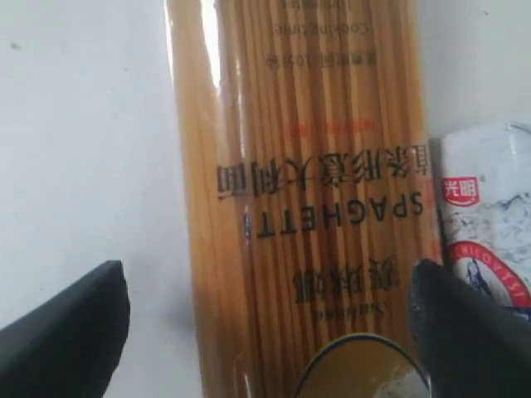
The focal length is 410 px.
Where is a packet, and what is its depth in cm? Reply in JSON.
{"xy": [315, 166], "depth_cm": 12.8}
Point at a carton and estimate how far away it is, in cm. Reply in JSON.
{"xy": [489, 215], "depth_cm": 13.5}
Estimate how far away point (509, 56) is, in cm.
18.3
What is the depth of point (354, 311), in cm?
12.9
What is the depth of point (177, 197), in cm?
14.0
